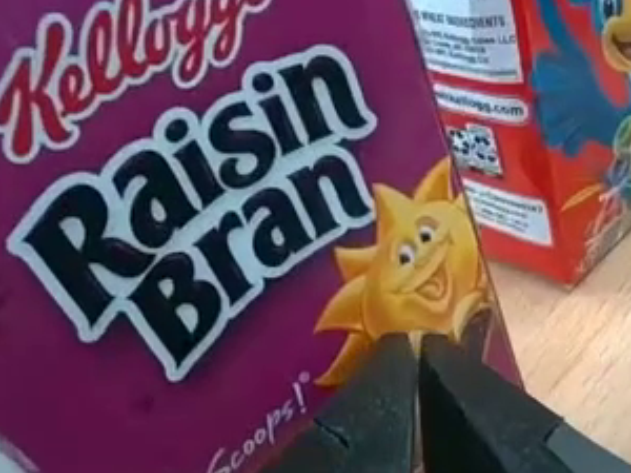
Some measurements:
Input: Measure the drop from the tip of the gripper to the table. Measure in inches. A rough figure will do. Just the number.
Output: 2
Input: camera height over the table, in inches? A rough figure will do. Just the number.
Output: 5
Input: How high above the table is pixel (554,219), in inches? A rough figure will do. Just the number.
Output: 1
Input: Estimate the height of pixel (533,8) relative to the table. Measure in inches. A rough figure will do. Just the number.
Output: 3
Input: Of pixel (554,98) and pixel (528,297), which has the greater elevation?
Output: pixel (554,98)
